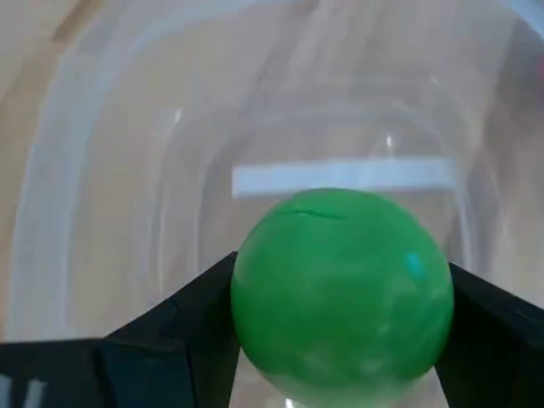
The z-distance from the camera to the spot at pixel x=193, y=266 is 6 inches.
From where the picture was taken, the green ball at x=340, y=297 is about 3 inches away.
The estimated depth of the spot at pixel x=286, y=20 from the camera is 7 inches.
The spot at pixel x=262, y=312 lies at roughly 3 inches from the camera.
A straight line from the green ball at x=340, y=297 to the spot at pixel x=193, y=266 would be 4 inches long.
The spot at pixel x=489, y=162 sits 5 inches from the camera.
The distance from the camera to the spot at pixel x=160, y=83 is 7 inches.
From where the picture was taken, the spot at pixel x=332, y=61 is about 6 inches away.
